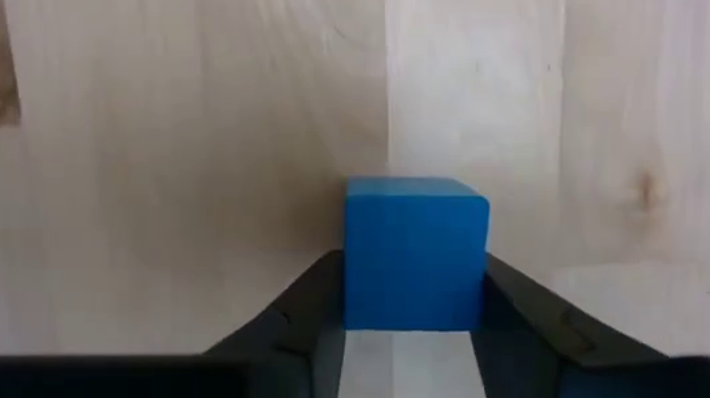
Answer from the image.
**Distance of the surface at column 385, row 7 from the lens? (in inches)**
4.2

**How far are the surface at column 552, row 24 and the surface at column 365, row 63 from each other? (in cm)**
4.8

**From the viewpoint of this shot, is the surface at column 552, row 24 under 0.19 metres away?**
yes

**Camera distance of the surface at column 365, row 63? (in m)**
0.108

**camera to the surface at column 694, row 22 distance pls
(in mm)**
107

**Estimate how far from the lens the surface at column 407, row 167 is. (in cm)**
11.2

